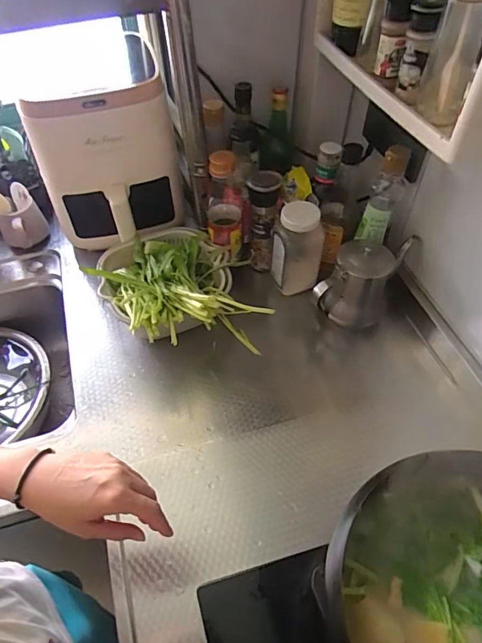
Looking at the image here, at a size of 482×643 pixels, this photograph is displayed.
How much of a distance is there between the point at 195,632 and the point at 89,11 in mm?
954

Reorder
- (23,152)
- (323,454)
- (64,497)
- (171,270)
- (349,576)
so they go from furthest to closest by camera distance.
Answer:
(23,152), (171,270), (323,454), (349,576), (64,497)

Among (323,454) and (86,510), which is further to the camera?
(323,454)

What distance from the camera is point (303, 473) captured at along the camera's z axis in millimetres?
605

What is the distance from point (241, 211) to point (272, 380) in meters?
0.300

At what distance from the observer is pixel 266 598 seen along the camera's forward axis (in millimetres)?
503

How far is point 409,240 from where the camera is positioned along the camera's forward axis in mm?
735

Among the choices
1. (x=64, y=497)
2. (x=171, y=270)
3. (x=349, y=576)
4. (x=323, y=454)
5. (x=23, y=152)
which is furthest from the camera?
(x=23, y=152)

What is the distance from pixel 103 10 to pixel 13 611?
2.248 ft

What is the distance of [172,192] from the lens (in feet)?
2.742

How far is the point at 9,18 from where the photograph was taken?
53.0cm

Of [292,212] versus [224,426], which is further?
[292,212]

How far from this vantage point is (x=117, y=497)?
0.365 m

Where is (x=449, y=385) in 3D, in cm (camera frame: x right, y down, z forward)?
(33.1, 10.5, 69.8)

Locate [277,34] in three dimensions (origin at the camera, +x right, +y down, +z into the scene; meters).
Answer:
(0.064, -0.517, 0.834)

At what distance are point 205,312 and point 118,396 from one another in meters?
0.207

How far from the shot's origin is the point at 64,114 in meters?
0.671

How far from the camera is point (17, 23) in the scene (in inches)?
20.99

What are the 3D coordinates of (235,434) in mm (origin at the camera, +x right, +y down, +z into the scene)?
(-8, 173, 644)

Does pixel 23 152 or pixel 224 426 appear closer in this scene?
pixel 224 426

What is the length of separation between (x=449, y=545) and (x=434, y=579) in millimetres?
39

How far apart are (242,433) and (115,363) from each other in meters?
0.249

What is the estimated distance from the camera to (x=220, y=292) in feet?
2.271
